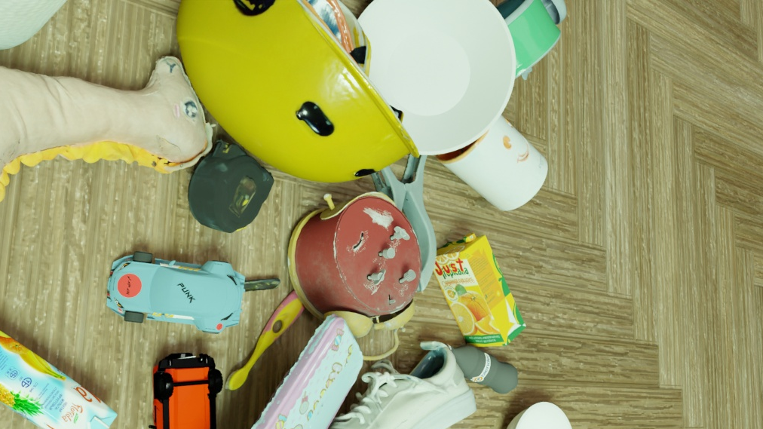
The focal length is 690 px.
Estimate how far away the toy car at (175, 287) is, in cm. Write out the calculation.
Edge pixels: (107, 281), (242, 300)
True size ≈ 10.8 cm
Size in pixels = sqrt((242 - 107)^2 + (300 - 281)^2) = 136 px
Depth = focal length * true size / size in pixels = 690 * 10.8 / 136 = 54.8 cm
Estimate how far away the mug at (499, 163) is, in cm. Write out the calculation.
Edge pixels: (436, 156), (548, 169)
True size ≈ 12.8 cm
Size in pixels = sqrt((548 - 436)^2 + (169 - 156)^2) = 113 px
Depth = focal length * true size / size in pixels = 690 * 12.8 / 113 = 78.2 cm
